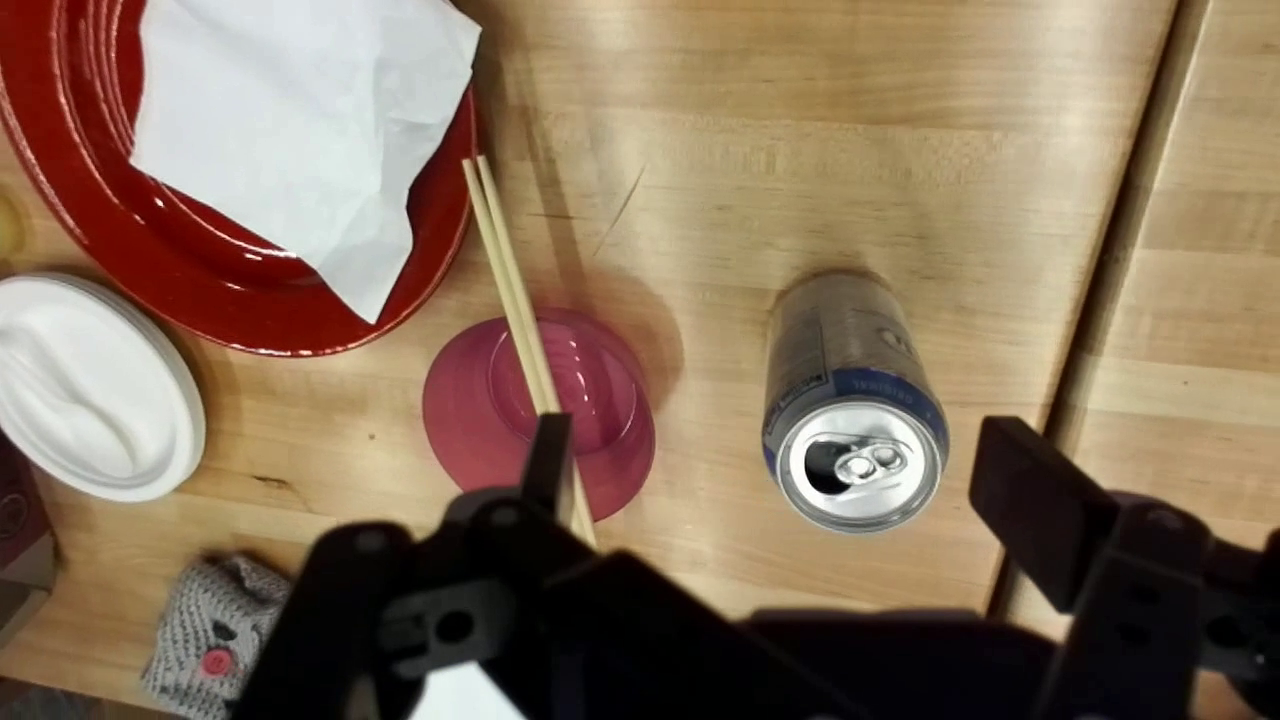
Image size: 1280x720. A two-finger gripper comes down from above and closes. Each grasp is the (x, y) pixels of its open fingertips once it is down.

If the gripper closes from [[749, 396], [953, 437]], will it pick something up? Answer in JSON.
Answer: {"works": true}

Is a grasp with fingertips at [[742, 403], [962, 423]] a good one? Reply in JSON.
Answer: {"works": true}

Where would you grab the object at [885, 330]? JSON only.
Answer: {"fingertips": [[736, 430], [969, 402]]}

